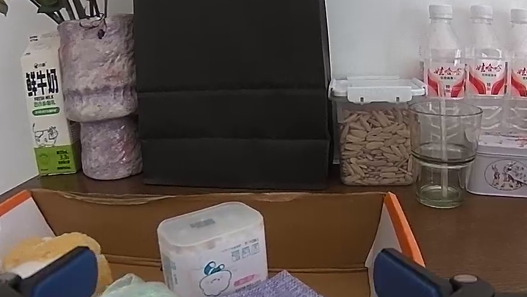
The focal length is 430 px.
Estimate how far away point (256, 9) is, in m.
0.488
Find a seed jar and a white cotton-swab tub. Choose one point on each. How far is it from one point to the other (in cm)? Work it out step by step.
Seed jar: at (376, 138), depth ≈ 48.9 cm
White cotton-swab tub: at (214, 249), depth ≈ 24.1 cm
Difference across the image ≈ 19.4 cm
Depth difference = 48.9 - 24.1 = 24.8 cm
Distance = √(difference across the image² + depth difference²) = √(19.4² + 24.8²) = 31.5 cm
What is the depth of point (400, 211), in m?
0.273
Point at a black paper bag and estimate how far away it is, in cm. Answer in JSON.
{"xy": [231, 58], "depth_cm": 51.3}
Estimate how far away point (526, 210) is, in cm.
38.9
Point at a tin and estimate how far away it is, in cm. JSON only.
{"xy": [507, 172], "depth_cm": 42.6}
